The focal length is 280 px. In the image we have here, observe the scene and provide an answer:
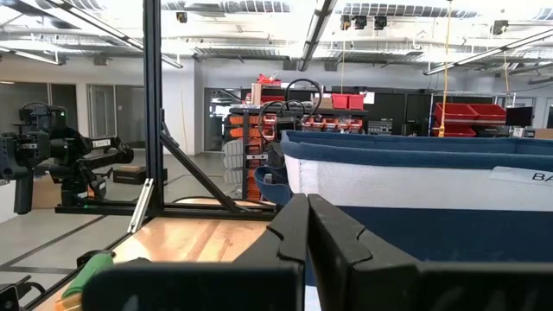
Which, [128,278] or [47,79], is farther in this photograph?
[47,79]

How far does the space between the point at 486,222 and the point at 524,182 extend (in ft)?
0.10

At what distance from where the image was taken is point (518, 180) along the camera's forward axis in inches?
6.39

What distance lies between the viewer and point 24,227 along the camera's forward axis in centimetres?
249.3

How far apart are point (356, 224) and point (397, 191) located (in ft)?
0.34

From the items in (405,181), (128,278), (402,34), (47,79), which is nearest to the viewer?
(128,278)

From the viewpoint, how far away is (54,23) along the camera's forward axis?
160.96 inches

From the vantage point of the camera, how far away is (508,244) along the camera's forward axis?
0.17 metres

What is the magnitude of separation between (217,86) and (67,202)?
4.34m

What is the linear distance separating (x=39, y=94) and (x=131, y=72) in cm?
160.8

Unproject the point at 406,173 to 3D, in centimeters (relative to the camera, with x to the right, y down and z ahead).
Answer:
(7.4, 0.9, 16.4)

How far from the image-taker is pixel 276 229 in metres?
0.07

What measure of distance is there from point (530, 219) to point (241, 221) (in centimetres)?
62.3

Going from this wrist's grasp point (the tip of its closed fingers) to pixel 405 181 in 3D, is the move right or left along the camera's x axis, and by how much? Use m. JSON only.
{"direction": "right", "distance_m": 0.064}

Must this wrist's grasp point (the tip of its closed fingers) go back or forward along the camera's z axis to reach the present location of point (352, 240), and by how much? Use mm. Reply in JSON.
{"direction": "back", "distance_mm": 41}

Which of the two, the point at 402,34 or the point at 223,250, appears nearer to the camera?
the point at 223,250

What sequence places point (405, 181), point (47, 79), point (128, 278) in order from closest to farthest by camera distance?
point (128, 278), point (405, 181), point (47, 79)

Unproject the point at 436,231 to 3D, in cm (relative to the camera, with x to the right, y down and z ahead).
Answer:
(9.7, 4.6, 17.2)

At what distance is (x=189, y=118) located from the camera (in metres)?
4.86

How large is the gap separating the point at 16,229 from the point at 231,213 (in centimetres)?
278.3

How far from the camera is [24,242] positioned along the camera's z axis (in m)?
2.21

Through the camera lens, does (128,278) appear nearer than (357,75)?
Yes

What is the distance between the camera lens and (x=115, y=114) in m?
4.79

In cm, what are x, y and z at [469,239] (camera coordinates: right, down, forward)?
(11.7, 5.1, 17.2)

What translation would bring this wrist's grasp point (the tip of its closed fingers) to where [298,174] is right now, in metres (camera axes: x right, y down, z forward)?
(0.002, -0.008, 0.064)

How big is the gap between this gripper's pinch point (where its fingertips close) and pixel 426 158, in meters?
0.09

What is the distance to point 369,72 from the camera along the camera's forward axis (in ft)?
14.60
